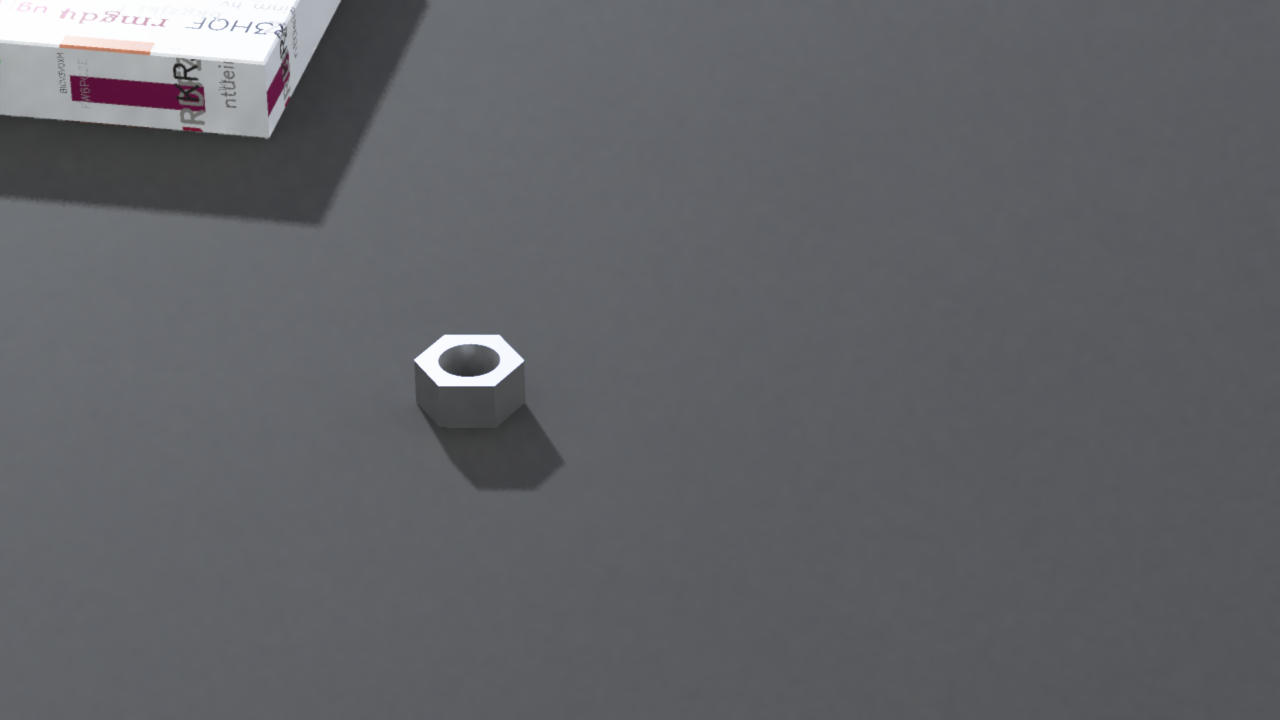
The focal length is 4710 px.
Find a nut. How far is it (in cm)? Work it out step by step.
Location: (469, 381)
Endpoints: (415, 381), (524, 381)
Span in pixels = 524 − 415 = 109 px
True span ≈ 2.9 cm
Distance from the camera = focal length × true span ÷ span in pixels = 4710 × 2.9 ÷ 109 = 125.3 cm
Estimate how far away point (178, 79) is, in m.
1.391
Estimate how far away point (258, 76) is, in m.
1.386
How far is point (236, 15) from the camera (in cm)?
140.8
